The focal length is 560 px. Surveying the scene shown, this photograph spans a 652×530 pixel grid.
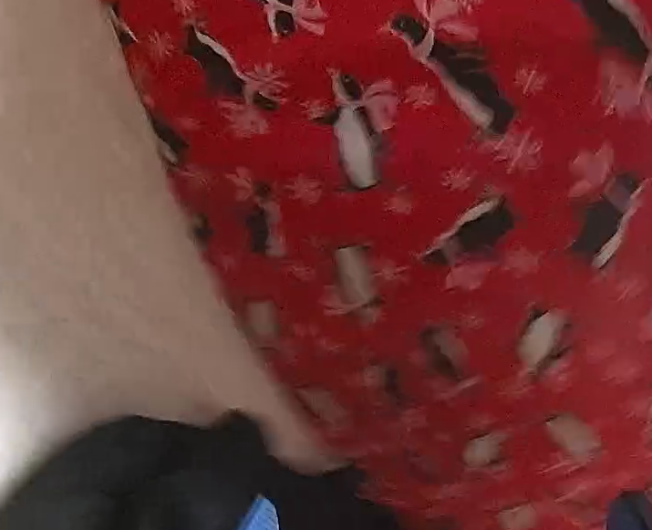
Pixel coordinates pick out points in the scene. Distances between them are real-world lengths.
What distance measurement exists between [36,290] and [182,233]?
3.26 inches

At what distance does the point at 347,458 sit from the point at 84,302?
23.7 cm

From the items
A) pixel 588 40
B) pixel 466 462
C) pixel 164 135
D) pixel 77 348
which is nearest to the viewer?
pixel 588 40

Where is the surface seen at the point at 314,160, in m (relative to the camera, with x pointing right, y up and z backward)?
(-0.006, 0.044, -0.234)

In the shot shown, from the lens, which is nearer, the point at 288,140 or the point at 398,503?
the point at 288,140

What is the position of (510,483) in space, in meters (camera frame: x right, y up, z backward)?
(0.117, -0.141, -0.328)

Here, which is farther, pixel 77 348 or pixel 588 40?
pixel 77 348

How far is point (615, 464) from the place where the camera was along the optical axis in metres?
0.279

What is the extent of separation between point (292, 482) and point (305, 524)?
23 mm

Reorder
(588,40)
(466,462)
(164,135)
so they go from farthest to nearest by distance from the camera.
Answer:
(466,462)
(164,135)
(588,40)

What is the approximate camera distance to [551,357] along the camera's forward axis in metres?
0.247

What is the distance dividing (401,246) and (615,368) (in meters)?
0.117

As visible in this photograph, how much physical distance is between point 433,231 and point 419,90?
0.063m

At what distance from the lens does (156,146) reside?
0.255 m

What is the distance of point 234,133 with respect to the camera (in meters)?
0.242

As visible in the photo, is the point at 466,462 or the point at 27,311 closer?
the point at 27,311

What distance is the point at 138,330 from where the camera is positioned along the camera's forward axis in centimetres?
23.1

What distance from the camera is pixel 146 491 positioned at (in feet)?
0.614

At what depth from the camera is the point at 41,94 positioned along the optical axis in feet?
0.646

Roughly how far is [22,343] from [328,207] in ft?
0.457

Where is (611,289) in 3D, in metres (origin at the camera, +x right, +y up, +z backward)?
(0.118, -0.008, -0.213)

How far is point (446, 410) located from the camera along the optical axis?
11.91 inches

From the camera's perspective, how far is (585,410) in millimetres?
260
